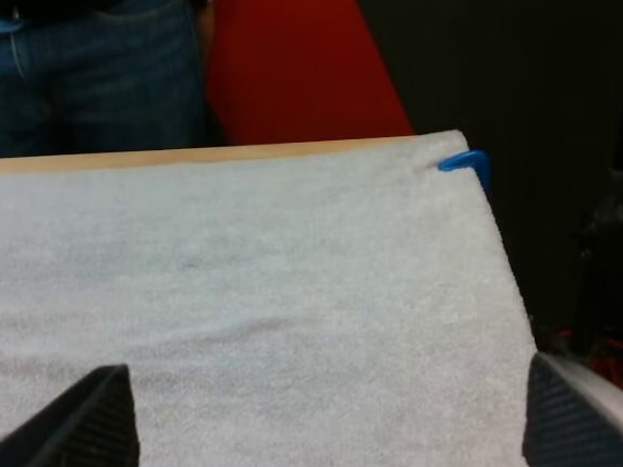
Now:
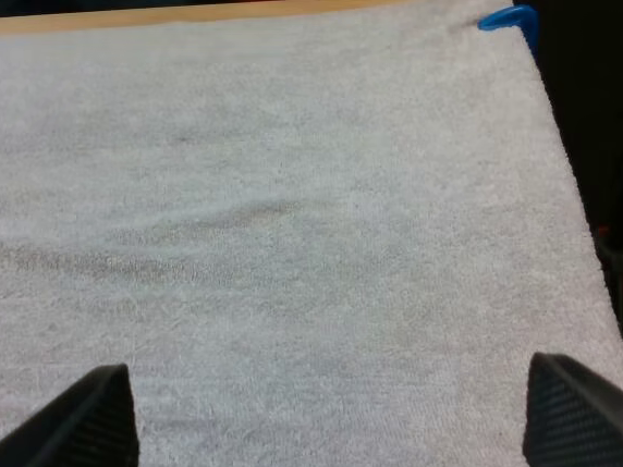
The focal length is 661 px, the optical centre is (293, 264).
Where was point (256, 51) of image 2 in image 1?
[251, 189]
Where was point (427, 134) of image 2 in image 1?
[397, 260]
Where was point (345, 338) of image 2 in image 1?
[332, 438]
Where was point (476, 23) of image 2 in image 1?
[436, 165]
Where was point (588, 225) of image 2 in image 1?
[533, 338]
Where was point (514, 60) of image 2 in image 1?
[469, 197]
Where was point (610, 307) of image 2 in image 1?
hidden
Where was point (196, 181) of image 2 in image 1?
[202, 302]
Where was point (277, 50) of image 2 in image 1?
[269, 188]
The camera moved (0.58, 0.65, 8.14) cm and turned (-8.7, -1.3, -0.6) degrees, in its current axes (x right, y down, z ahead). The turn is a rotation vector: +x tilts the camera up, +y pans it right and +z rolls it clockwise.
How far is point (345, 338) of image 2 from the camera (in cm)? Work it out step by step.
Same point in image 1: (332, 438)
Lens distortion: small
Without the rotation = (332, 438) rotated by (8.7, 1.3, 0.6) degrees = (345, 335)
Parallax in y = 335 - 338 = -3 px, too small to triangulate
Depth ≈ 38.3 cm
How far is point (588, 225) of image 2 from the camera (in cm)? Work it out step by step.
Same point in image 1: (533, 338)
Lens distortion: small
Without the rotation = (533, 338) rotated by (8.7, 1.3, 0.6) degrees = (548, 240)
Parallax in x = 548 - 588 = -40 px
Pixels from centre = 548 - 293 = 255 px
Depth = (focal length · move right - pixels from centre · move ahead) / parallax = (661 · 0.58 - 255 · 8.14) / (-40) = (383.38 - 2075.7) / (-40) = -1692.32 / (-40) = 42.3 cm
